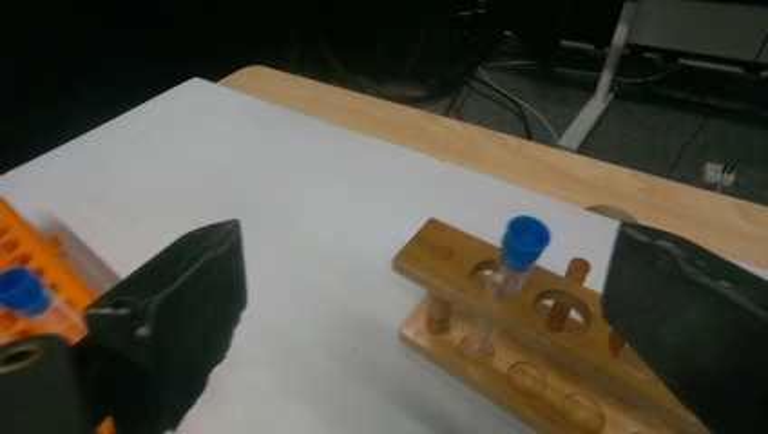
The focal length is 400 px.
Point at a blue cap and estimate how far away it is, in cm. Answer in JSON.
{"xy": [526, 237], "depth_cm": 14.6}
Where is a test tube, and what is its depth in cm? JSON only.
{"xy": [28, 297], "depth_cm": 16.6}
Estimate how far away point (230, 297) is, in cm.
7.9
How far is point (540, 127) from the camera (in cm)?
149.0
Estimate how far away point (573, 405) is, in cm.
20.2
